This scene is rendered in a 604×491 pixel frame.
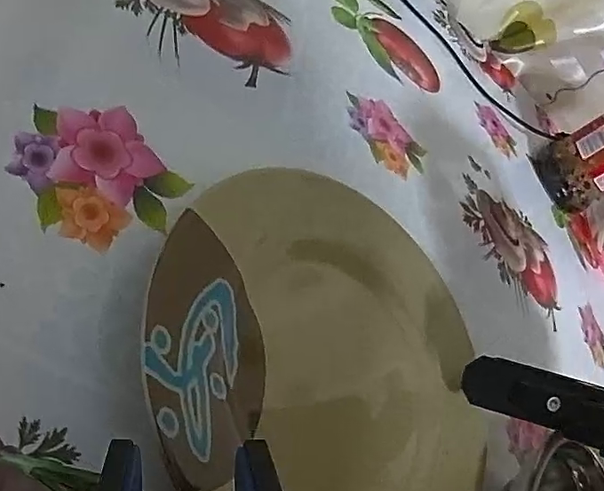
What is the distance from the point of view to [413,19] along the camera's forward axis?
1.410 ft

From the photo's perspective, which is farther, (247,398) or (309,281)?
(309,281)

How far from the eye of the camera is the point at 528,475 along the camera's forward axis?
0.182 meters

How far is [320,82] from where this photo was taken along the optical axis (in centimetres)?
27.3

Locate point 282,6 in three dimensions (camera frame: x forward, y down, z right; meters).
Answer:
(0.294, -0.137, -0.005)

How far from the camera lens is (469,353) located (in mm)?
220

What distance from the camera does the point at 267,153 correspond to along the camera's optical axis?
8.66 inches

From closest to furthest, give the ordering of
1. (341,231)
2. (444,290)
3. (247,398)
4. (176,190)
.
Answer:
1. (247,398)
2. (176,190)
3. (341,231)
4. (444,290)

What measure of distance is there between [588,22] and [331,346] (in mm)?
438

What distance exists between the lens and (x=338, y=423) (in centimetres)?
17.2

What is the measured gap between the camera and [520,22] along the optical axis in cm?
47.4

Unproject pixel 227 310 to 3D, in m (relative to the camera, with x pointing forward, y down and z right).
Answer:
(0.156, 0.019, -0.021)

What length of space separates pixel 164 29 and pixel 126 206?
97 mm

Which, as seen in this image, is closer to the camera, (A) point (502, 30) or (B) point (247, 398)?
(B) point (247, 398)

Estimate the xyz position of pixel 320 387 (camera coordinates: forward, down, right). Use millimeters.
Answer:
(174, 46, 7)

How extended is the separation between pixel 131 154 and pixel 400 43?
0.265m

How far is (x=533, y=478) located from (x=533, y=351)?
13.3cm

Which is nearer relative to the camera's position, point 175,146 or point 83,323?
point 83,323

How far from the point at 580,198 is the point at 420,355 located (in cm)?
31.5

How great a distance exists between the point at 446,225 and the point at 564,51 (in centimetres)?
31.1

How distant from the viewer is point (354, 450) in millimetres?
172

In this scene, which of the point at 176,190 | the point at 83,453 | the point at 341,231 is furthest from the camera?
the point at 341,231

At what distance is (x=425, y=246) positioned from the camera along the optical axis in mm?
263
